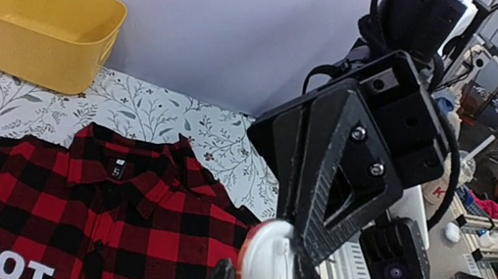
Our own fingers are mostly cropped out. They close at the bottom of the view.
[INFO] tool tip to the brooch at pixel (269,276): 3 millimeters
